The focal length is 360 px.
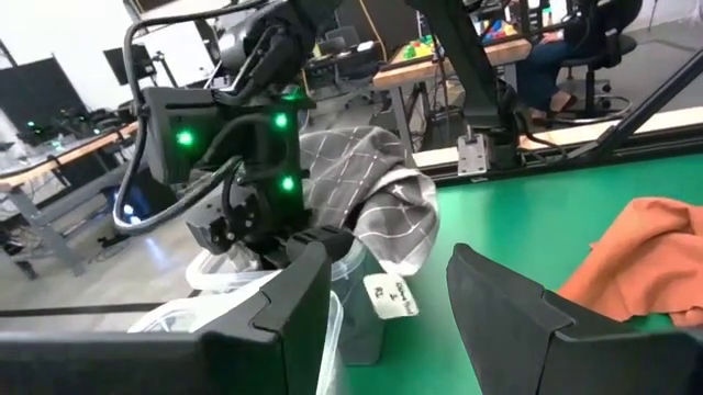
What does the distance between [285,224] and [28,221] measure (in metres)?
3.432

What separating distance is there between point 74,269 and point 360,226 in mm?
3468

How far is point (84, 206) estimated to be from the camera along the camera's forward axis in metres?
3.281

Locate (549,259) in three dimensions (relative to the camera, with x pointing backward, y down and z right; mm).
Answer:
(-439, 73, 242)

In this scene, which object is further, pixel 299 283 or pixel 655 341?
pixel 299 283

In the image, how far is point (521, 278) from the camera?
0.078m

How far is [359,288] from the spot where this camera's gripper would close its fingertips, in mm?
239

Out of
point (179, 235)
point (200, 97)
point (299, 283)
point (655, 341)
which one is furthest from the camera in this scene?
point (179, 235)

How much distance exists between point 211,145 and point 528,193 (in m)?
0.495

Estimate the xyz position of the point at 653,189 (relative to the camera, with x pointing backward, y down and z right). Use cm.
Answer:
(-50.1, -1.7, 42.5)

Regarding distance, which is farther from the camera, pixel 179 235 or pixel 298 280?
pixel 179 235

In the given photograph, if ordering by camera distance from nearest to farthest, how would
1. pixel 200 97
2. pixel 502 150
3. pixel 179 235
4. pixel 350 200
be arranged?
pixel 200 97 → pixel 350 200 → pixel 502 150 → pixel 179 235

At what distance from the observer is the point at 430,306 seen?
433mm

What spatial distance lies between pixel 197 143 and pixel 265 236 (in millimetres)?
101

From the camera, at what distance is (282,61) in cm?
30.0

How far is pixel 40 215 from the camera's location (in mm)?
2780

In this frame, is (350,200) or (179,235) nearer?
(350,200)

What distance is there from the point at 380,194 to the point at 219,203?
15.5 centimetres

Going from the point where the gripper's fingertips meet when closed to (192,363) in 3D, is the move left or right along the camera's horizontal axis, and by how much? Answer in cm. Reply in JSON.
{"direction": "left", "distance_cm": 2.6}

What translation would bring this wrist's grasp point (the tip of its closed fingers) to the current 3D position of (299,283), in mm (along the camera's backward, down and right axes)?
(31, -1, -22)

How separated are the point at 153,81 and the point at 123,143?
2.417ft

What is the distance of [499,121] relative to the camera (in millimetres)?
569

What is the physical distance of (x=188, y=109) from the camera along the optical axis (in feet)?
0.903

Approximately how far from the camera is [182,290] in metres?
2.208

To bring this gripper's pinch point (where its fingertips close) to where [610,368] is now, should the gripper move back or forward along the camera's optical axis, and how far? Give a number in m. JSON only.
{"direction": "back", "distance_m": 0.064}

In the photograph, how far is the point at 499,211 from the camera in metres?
0.558

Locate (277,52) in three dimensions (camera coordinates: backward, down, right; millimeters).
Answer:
(-296, -124, -65)
